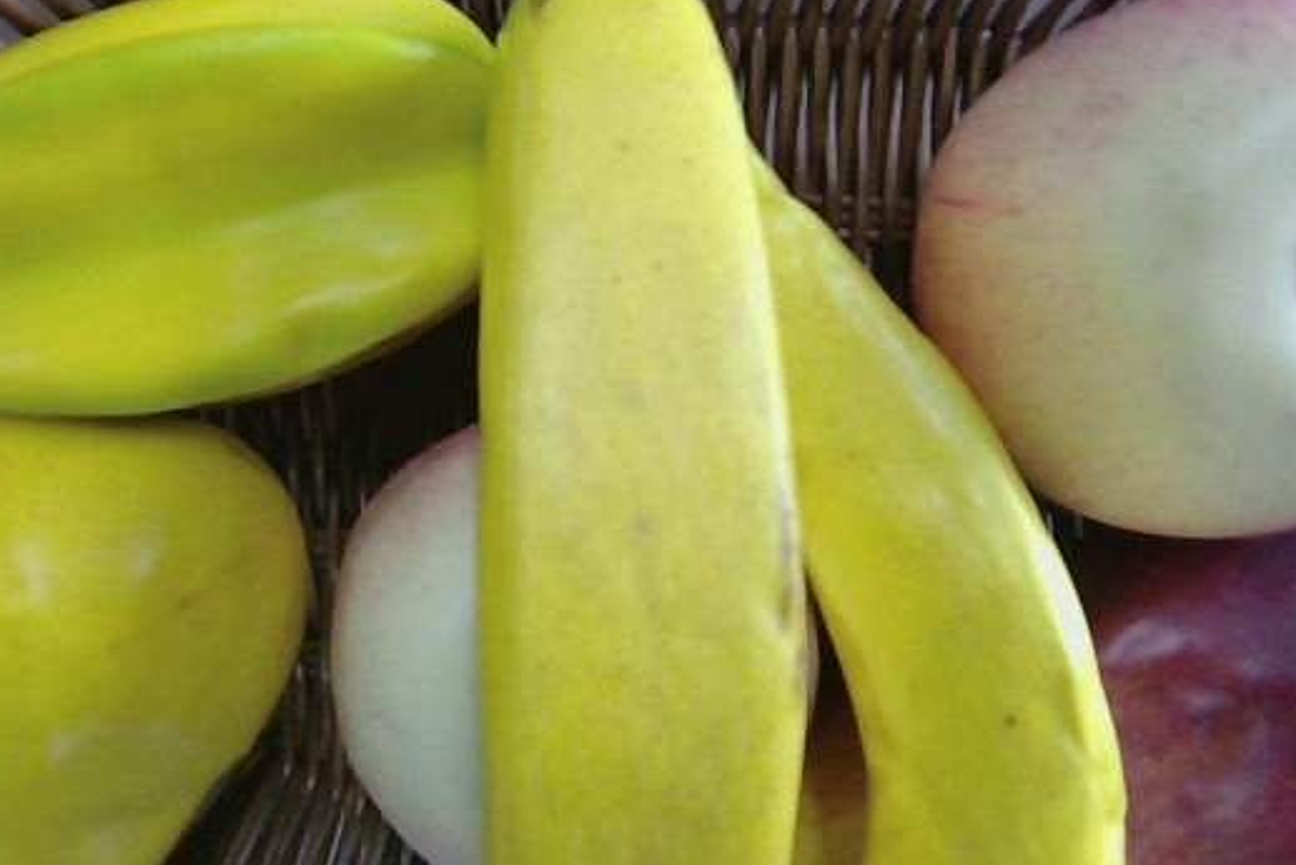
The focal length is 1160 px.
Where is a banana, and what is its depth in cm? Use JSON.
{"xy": [642, 655], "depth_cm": 12.8}
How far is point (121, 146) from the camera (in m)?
0.158
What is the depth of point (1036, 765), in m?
0.153
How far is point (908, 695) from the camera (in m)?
0.159
